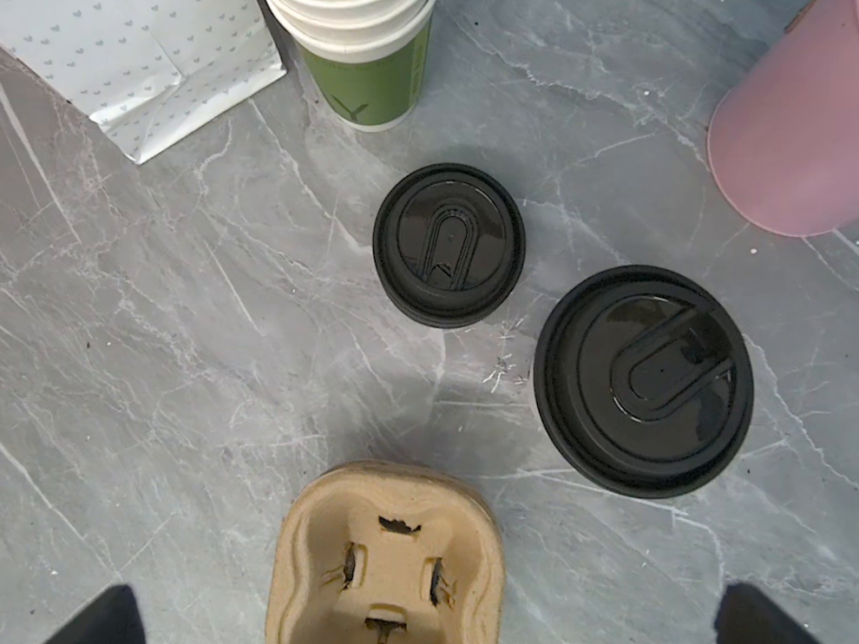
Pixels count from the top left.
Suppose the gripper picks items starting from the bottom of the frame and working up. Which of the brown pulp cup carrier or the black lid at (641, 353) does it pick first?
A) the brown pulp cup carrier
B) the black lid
A)
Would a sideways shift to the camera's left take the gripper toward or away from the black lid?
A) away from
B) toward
A)
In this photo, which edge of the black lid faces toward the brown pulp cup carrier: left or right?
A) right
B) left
B)
